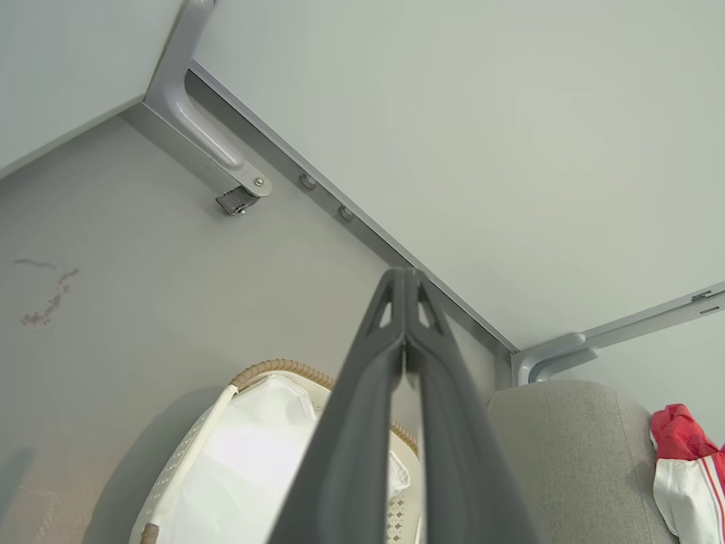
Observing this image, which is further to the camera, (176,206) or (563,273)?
(563,273)

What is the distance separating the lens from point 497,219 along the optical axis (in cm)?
65.8

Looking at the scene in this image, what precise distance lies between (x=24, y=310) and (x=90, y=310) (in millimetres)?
58

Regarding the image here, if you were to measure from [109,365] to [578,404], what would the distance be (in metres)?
0.63

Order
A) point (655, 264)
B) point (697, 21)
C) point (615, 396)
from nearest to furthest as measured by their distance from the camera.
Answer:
point (697, 21), point (615, 396), point (655, 264)

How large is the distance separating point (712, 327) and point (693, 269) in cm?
18.6

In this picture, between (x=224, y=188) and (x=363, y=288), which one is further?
(x=363, y=288)

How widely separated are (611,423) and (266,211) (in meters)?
0.64

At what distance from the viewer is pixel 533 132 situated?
0.54 metres

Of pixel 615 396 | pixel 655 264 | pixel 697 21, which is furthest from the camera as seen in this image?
pixel 655 264

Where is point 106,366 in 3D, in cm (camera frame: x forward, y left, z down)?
(42.8, 28.4, 10.6)

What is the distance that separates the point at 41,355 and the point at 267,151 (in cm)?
48.8

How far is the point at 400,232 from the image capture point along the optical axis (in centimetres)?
73.5

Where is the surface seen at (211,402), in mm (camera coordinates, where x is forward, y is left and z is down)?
(481, 188, 164)

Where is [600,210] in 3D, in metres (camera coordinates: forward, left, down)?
(0.595, -0.412, -0.106)

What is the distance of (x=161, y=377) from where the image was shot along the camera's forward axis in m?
0.46

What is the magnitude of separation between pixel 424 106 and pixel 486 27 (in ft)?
0.44

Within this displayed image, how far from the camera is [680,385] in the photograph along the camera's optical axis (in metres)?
0.85

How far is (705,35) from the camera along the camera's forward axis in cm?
39.0

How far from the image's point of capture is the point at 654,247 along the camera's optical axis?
0.62m

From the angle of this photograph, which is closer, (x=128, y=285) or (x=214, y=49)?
(x=128, y=285)

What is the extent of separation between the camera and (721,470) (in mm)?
396

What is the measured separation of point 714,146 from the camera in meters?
0.48
